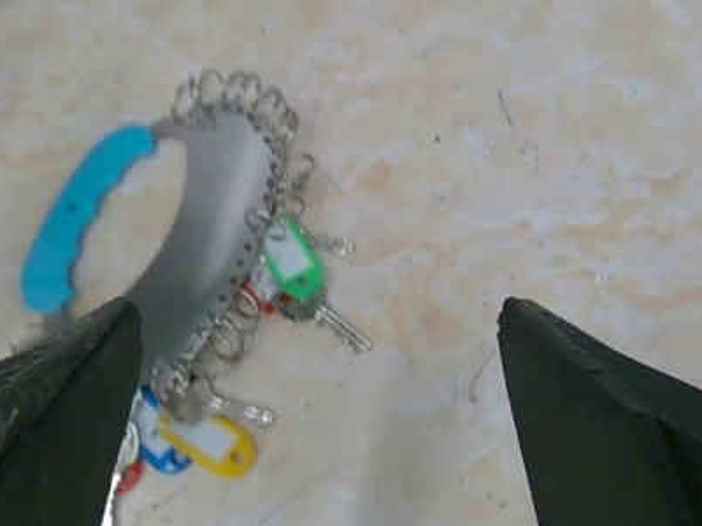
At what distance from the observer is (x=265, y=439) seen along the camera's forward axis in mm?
310

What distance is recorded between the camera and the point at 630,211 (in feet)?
1.066

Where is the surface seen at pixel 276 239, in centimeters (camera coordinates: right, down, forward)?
(-3.7, -1.2, 34.4)

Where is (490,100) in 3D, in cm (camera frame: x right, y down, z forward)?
(7.4, -8.6, 35.9)

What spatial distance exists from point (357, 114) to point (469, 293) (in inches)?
4.62

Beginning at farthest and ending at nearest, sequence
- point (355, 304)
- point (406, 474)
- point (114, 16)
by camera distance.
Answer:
1. point (114, 16)
2. point (355, 304)
3. point (406, 474)

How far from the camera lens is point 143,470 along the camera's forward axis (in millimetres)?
313

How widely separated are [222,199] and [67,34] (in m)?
0.172

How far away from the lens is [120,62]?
41.0 centimetres

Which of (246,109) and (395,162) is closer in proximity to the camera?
(395,162)

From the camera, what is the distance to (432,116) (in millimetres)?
362

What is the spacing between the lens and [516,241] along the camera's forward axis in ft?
1.075

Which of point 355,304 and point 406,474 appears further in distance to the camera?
point 355,304

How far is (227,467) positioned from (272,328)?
0.065 metres

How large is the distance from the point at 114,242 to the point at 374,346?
15.0 centimetres

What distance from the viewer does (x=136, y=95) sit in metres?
0.398

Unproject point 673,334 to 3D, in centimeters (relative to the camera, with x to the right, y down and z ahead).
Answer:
(13.9, 3.1, 30.1)

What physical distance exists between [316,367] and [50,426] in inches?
8.78

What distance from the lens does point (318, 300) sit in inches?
13.00

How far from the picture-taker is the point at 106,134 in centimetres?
39.0

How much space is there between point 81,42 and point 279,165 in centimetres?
16.8

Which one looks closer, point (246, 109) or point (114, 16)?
point (246, 109)

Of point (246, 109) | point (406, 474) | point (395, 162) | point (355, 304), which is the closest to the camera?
point (406, 474)
